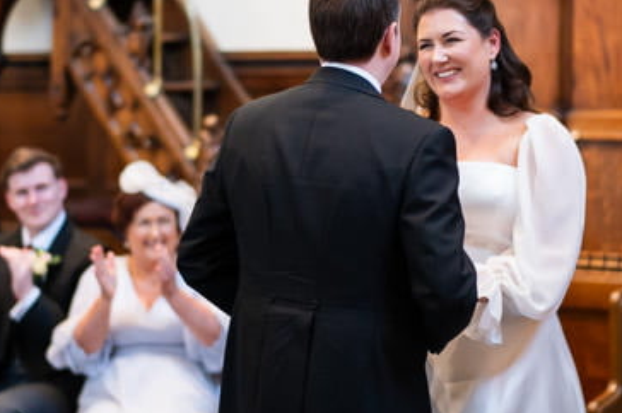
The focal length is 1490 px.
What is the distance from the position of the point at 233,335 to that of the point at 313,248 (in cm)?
30

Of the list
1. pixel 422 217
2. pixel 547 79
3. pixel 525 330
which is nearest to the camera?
pixel 422 217

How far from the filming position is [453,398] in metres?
3.72

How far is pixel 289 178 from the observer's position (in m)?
3.01

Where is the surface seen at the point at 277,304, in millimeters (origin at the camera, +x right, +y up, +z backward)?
(-68, -201, -3049)

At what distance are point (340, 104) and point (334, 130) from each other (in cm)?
6

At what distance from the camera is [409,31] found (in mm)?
7826

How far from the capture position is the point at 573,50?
24.8 feet

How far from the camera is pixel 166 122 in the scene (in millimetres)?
7830

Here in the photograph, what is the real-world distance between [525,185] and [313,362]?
0.93 m

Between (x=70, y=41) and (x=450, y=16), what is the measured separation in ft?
16.5

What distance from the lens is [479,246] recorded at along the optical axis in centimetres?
379

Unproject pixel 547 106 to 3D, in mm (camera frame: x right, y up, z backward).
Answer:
(1201, 508, -7586)

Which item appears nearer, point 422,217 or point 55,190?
point 422,217

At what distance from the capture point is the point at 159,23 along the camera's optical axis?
8207mm

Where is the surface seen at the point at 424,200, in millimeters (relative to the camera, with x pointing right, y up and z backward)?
(222, 12, -2926)

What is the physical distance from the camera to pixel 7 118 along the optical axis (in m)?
9.41

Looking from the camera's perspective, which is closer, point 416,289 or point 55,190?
point 416,289

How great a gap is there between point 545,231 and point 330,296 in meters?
0.86

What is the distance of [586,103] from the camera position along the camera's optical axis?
7539mm

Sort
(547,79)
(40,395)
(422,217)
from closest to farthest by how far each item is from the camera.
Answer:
1. (422,217)
2. (40,395)
3. (547,79)

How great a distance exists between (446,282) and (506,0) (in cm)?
503

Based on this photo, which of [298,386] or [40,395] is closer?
[298,386]
